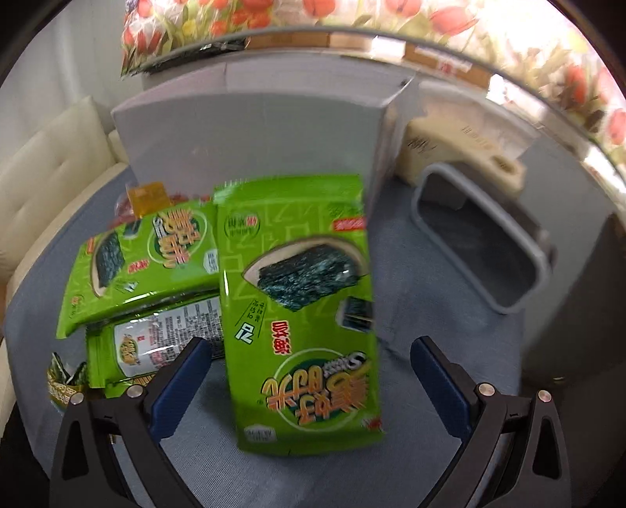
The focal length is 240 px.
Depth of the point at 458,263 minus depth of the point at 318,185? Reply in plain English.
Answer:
The gap is 64 mm.
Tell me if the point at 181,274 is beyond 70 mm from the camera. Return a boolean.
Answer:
True
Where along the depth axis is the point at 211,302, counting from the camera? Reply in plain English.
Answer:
Close to 124 mm.
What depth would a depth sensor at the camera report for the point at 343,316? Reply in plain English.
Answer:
Maybe 106 mm.
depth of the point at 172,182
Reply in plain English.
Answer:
It's about 207 mm away.
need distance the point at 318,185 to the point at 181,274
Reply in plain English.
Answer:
~86 mm
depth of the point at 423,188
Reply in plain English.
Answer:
The depth is 185 mm.
